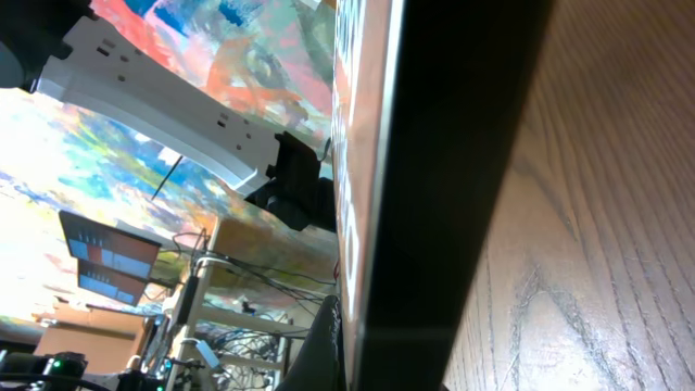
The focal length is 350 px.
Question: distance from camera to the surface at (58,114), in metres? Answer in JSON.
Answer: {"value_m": 1.165}

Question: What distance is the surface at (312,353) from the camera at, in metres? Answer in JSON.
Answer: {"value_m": 0.065}

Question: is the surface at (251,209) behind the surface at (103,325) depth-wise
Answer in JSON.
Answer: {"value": false}

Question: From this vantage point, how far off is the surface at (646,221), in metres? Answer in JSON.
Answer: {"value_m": 0.207}

